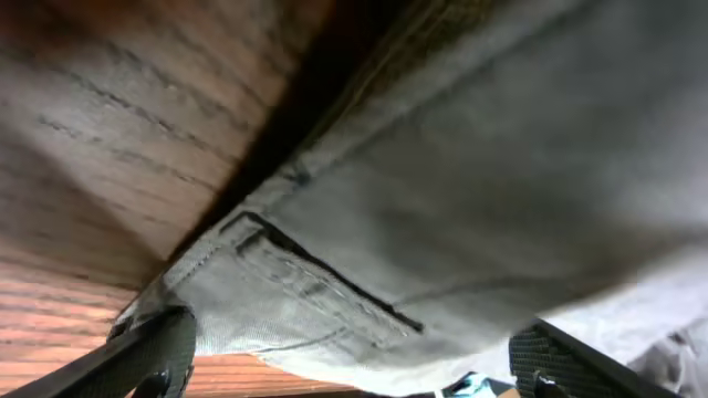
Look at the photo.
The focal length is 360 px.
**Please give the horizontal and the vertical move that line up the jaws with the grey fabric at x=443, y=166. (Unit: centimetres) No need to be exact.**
2 centimeters right / 5 centimeters up

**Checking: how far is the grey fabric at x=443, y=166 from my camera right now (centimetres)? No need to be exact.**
~7 centimeters

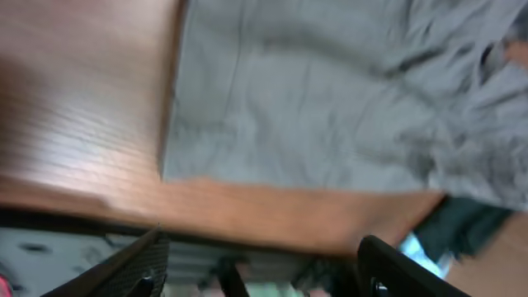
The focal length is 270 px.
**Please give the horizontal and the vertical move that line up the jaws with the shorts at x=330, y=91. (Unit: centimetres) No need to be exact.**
7 centimeters right / 1 centimeter up

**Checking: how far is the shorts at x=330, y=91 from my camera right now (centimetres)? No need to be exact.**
~27 centimeters

